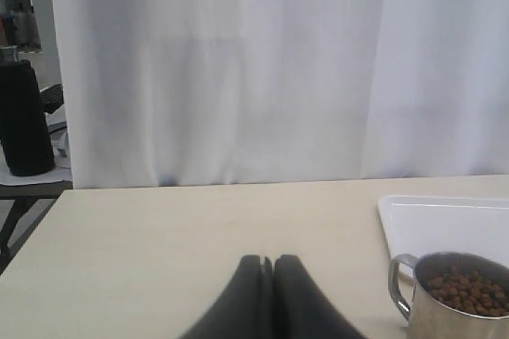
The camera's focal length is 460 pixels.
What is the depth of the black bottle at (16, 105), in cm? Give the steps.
Actual span ~ 19.9 cm
Endpoints: (2, 48), (34, 175)
Span in pixels = sqrt((34 - 2)**2 + (175 - 48)**2) = 131 px
Depth = focal length * actual span / span in pixels = 460 * 19.9 / 131 = 69.9 cm
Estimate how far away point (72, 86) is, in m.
0.62
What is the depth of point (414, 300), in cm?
36.2
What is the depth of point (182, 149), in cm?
67.4
